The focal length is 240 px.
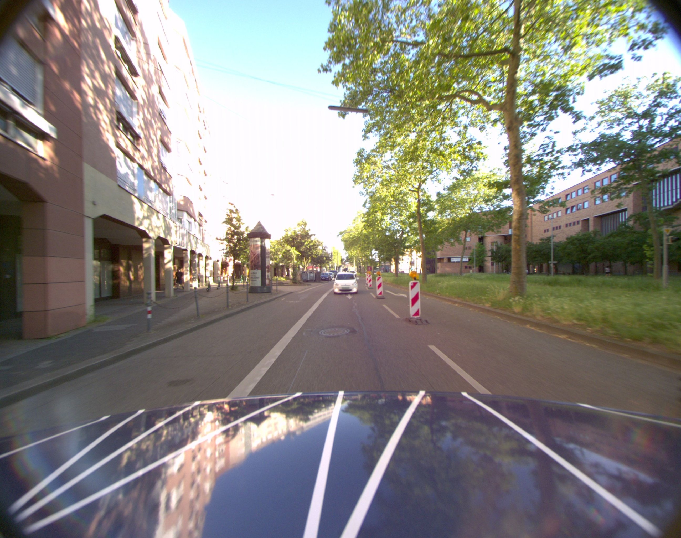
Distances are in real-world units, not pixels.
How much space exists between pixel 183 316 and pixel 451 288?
1405cm

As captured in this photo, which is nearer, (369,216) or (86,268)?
(86,268)

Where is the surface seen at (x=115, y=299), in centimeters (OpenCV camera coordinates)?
(-1270, 155, 1344)

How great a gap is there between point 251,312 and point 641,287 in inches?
800

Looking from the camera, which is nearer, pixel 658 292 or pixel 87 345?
pixel 87 345

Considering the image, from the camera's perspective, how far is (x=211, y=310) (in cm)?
1036

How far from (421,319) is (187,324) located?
7.62 m

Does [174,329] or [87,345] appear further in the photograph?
[174,329]

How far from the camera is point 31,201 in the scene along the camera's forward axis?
16.8 feet

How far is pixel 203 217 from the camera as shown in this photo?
2478cm

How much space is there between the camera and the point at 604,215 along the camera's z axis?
49042mm

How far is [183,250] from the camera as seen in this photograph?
18253 millimetres

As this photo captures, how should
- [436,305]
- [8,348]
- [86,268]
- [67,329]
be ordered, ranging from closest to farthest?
[8,348], [67,329], [86,268], [436,305]

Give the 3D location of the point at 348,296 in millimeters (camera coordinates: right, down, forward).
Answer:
(428, 1626, 15455)

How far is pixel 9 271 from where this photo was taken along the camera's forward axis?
7.63 m

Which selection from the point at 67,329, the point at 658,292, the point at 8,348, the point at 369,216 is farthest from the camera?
the point at 369,216

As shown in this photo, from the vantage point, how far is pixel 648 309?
607cm

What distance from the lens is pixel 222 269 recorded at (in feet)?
156

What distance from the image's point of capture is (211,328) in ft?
25.2

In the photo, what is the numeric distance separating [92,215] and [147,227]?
428 cm

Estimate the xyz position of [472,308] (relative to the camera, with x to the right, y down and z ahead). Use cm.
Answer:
(484, 135, 884)

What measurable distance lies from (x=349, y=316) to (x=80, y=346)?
7114 millimetres

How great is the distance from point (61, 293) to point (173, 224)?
1045 cm
